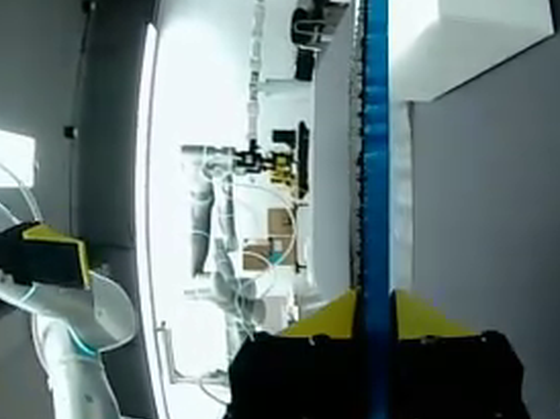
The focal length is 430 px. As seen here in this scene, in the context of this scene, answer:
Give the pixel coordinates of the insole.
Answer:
[372,164]

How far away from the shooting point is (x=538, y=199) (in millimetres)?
413

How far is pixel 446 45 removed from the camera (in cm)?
42.5

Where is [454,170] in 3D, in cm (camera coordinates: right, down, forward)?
(27.5, -5.8, 63.8)

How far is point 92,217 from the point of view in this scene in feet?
15.131

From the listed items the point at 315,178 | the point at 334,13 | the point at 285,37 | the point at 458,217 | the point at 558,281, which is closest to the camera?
the point at 558,281

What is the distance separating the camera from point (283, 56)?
13.395 ft

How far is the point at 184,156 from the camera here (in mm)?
1658

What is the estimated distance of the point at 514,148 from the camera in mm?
459

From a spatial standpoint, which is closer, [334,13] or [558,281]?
[558,281]

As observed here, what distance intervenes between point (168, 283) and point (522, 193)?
4.762 m

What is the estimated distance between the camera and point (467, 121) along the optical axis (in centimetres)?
58.4

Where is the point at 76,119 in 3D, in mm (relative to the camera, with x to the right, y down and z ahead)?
(-2350, -894, 4425)

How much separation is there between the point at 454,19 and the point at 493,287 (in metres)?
0.361

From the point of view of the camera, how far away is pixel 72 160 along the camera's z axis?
4478mm

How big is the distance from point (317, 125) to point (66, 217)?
339.6 centimetres

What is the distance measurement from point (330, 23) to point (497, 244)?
10.937 feet

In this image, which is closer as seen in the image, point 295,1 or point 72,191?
point 295,1
